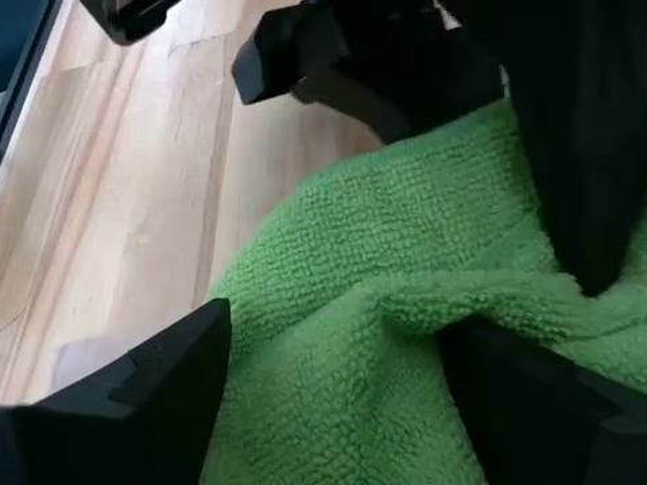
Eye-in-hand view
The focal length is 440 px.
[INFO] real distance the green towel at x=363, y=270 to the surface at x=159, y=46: 18.4 cm
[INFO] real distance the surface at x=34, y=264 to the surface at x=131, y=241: 5.1 cm
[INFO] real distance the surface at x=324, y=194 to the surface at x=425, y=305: 4.0 cm
